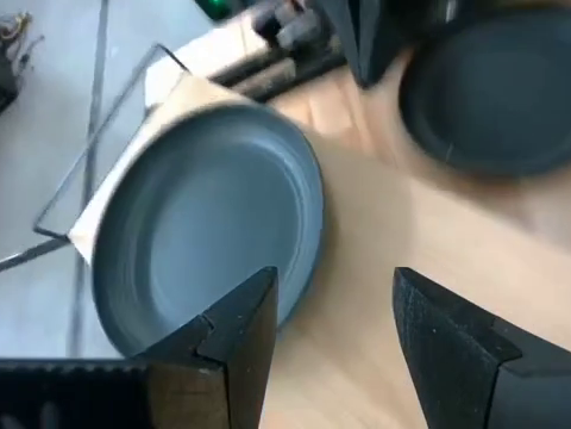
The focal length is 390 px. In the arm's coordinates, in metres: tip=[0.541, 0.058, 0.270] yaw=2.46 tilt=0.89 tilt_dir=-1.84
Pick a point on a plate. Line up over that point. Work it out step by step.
Plate: pixel (208, 222)
Going straight down, the gripper lands at: (427, 340)
Gap right in the picture ≈ -0.133 m
Gap up in the picture ≈ 0.085 m
Picture right, in the arm's axes = (cos(yaw), sin(yaw)) = (cos(2.46), sin(2.46)) = (-0.777, 0.630)
Picture up, in the arm's axes = (-sin(yaw), cos(yaw)) = (-0.630, -0.777)
Move = gap right × picture right + gap up × picture up = -0.133 × (-0.777, 0.630) + 0.085 × (-0.630, -0.777) = (0.050, -0.150) m
Target = tip + move = (0.541, 0.058) + (0.050, -0.150) = (0.591, -0.092) m
Length of the move = √(0.050² + (-0.150)²) = 0.158 m
Lined up before the move (within 0.02 m)? 0.158 ≥ 0.02, so no
